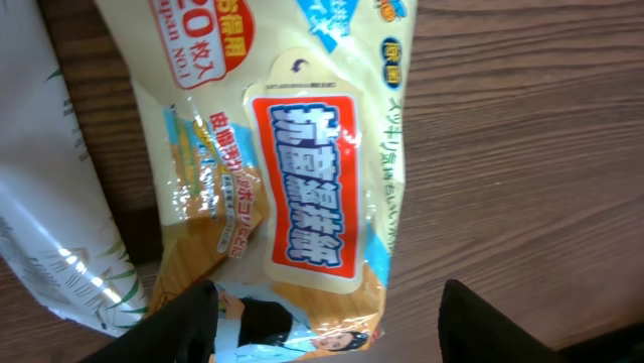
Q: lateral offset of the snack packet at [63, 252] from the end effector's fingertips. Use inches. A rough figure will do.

Left: 4 in.

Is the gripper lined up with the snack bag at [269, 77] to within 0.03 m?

Nope.

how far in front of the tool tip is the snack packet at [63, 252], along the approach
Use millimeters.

26 mm.

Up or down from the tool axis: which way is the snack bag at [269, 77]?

Up.

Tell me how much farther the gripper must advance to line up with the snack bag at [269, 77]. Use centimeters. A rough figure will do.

6 cm.

